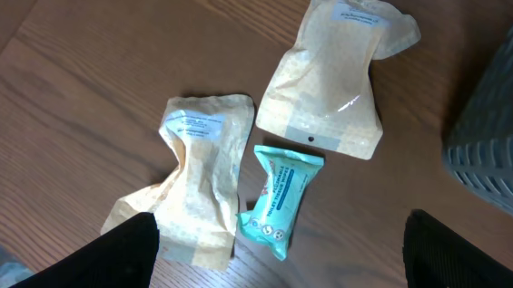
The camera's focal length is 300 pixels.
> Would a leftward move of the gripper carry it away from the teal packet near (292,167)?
yes
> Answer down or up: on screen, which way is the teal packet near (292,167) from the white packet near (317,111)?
down
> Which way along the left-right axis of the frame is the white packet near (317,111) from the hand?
right
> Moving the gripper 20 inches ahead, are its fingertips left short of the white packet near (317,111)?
no
